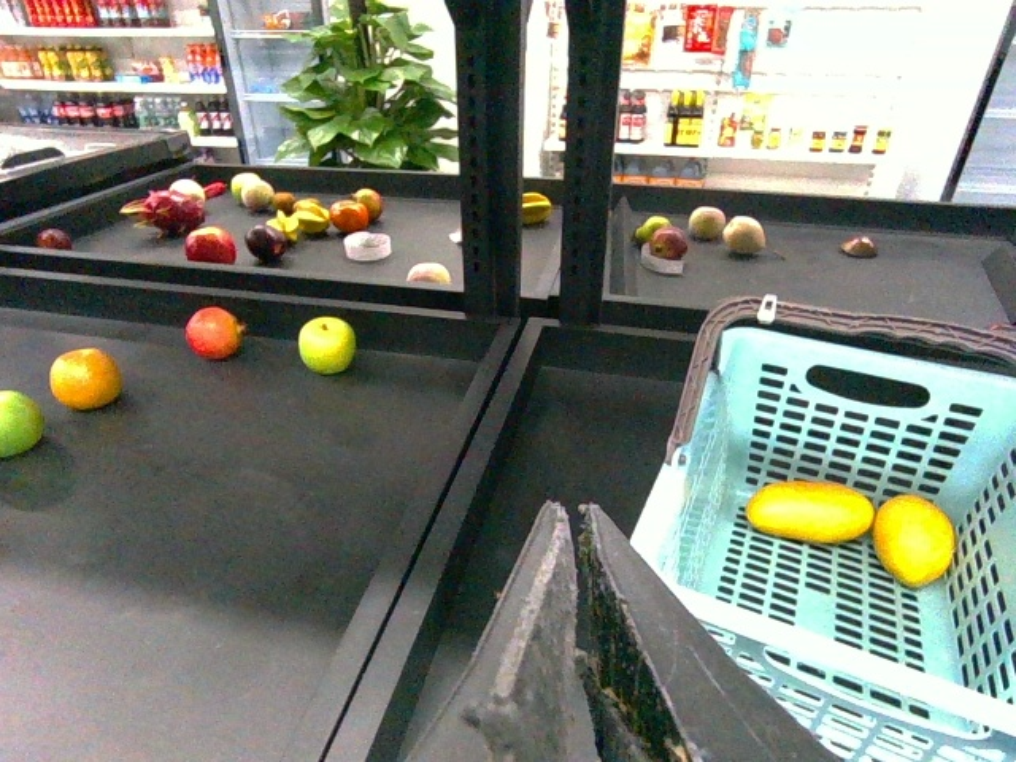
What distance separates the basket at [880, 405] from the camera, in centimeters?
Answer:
60.9 centimeters
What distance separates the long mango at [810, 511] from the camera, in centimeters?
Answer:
61.8 centimeters
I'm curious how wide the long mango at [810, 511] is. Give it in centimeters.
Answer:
5.8 centimeters
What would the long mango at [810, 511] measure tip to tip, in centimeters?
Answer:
11.8 centimeters
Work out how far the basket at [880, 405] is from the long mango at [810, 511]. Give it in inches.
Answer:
4.8 inches
